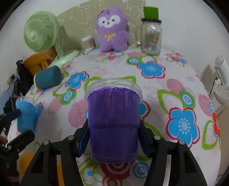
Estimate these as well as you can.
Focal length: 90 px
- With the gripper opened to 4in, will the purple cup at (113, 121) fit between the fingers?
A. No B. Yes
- B
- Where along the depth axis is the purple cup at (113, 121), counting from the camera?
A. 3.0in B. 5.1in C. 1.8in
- A
